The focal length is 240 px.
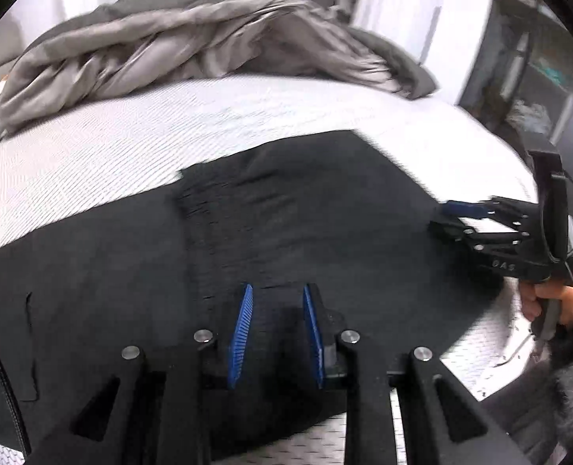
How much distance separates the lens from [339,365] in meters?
0.072

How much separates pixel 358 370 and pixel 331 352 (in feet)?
0.049

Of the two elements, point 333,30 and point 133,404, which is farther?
point 333,30

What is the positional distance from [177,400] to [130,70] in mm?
646

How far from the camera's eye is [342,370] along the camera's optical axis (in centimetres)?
6.9

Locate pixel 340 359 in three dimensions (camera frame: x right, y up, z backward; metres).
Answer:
(0.019, -0.044, -0.075)

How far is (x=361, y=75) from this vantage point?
0.737 meters

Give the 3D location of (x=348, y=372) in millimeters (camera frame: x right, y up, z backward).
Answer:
(20, -46, -68)

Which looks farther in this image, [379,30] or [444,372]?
[379,30]

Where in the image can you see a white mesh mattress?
(127, 146)

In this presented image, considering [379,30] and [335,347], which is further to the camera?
[379,30]

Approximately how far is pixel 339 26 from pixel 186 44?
0.486 metres

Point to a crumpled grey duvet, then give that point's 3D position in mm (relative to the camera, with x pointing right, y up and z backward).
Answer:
(206, 47), at (-216, 510, -499)

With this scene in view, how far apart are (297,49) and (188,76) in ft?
1.168

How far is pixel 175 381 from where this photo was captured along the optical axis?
0.185 feet

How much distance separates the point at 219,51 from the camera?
1.731 ft

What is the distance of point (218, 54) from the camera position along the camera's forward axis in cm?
53.4

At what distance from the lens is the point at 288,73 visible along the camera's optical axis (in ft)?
2.299

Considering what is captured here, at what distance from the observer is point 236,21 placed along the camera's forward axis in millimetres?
459
